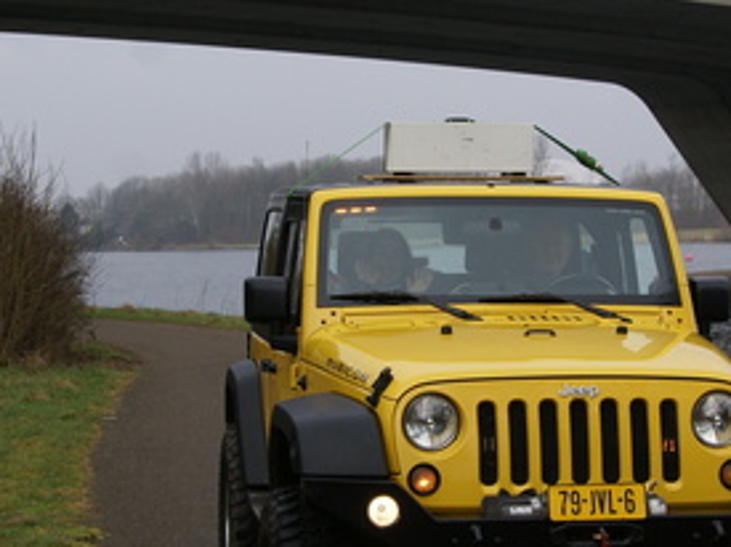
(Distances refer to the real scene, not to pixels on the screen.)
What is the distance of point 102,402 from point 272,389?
11.9 metres

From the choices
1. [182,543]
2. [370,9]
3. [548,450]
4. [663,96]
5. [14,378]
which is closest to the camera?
[548,450]

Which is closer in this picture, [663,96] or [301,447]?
[301,447]

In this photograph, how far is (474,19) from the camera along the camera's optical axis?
119 ft

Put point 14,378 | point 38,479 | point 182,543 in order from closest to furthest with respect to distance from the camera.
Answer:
point 182,543 → point 38,479 → point 14,378

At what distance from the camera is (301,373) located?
6698 millimetres

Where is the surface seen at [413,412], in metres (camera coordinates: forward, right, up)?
(5.40, 0.16, -0.47)

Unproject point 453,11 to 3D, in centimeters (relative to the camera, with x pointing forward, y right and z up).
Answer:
(3546, 196, 585)

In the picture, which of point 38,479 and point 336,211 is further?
point 38,479

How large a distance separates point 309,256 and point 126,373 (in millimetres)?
16481

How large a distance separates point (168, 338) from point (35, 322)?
346 inches

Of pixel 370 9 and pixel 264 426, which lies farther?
pixel 370 9

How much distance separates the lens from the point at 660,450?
5.37m

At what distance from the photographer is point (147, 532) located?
10497mm

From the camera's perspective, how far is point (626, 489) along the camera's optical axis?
5.31 m

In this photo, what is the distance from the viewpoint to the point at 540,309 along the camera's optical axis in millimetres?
6580

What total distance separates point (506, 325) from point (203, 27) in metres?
32.3

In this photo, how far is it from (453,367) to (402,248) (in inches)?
58.2

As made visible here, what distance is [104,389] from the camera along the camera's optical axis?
20545 millimetres

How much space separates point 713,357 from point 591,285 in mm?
1054

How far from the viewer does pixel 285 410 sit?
5.84m

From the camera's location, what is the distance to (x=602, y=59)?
142ft

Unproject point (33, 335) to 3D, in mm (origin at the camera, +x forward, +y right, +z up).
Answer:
(22887, -4712, -887)
